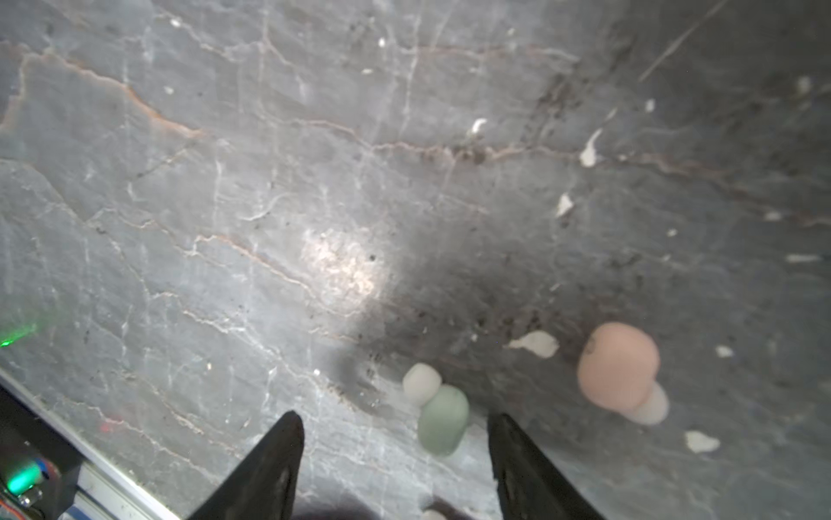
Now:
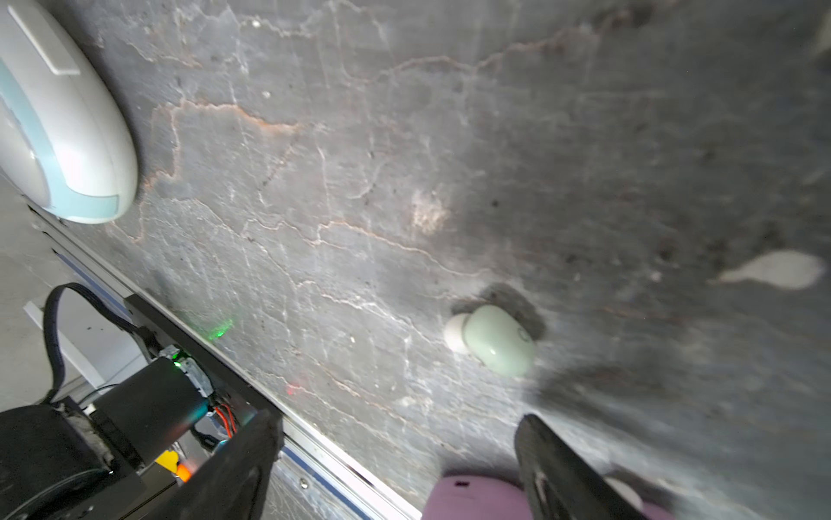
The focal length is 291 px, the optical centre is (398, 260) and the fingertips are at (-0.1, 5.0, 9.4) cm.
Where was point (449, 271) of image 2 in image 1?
[325, 308]
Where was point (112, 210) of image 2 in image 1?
out of view
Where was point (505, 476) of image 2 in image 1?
[346, 517]
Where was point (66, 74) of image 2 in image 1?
out of view
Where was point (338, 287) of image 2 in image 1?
[204, 306]
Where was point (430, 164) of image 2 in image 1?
[324, 210]
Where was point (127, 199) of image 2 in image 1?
out of view
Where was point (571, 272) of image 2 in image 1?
[421, 325]
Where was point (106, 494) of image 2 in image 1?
out of view
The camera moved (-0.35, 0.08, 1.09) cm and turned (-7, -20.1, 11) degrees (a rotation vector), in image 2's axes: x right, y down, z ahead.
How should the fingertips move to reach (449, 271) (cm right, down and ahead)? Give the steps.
In image 1: (325, 308)
Lens distortion: small
Corrected for the turn = (325, 308) rotated by (7, 20.1, -11) degrees = (435, 274)
Shift in x = 435 − 449 = -14 px
Pixels from centre = 435 − 398 = 37 px
Depth = (focal length × move right − pixels from centre × move ahead) ÷ shift = (291 × (-0.35) − 37 × 1.09) ÷ (-14) = (-101.85 − 40.33) ÷ (-14) = -142.18 ÷ (-14) = 10.2 cm
Right of the camera = (x − centre x) × depth ÷ focal length = (449 − 398) × 10.2 ÷ 291 = 1.8 cm
Down from the camera = (y − centre y) × depth ÷ focal length = (271 − 260) × 10.2 ÷ 291 = 0.4 cm
Offset = (right, down, depth) − fingertips = (1.8, 0.4, 10.2) − (-0.1, 5.0, 9.4) = (1.9, -4.6, 0.8) cm
Is that point where the fingertips would close? no
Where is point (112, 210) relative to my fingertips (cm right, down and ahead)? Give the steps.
In image 1: out of view, so can't triangulate
Estimated depth ≈ 17.0 cm
Right of the camera = (x − centre x) × depth ÷ focal length = (112 − 398) × 17.0 ÷ 291 = -16.7 cm
Down from the camera = (y − centre y) × depth ÷ focal length = (210 − 260) × 17.0 ÷ 291 = -2.9 cm
Offset = (right, down, depth) − fingertips = (-16.7, -2.9, 17.0) − (-0.1, 5.0, 9.4) = (-16.6, -7.9, 7.6) cm
Is that point where the fingertips would close? no
